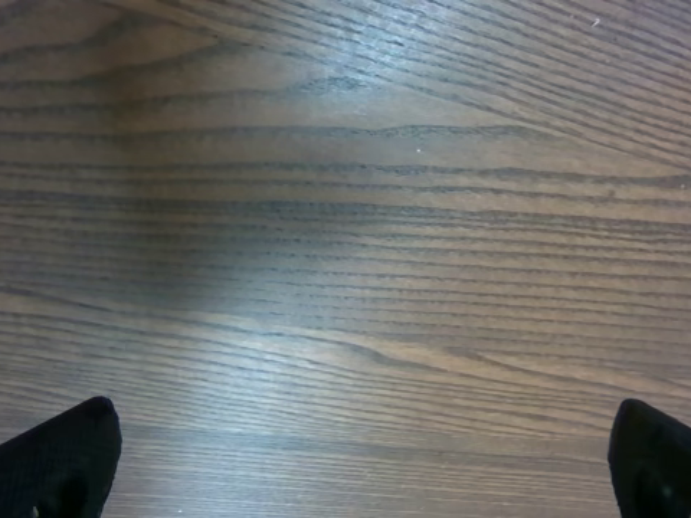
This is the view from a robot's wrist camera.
**depth of the spot at x=451, y=229
Measure in centimetres. Round it.**
23

**please estimate depth for the spot at x=583, y=315
Measure in centimetres. Round it.**
26

**From the spot at x=583, y=315, how far is the spot at x=516, y=105 in centimetres? Round it.**
13

**am i right that the spot at x=516, y=105 is further from camera than the spot at x=143, y=487
Return a boolean.**
false

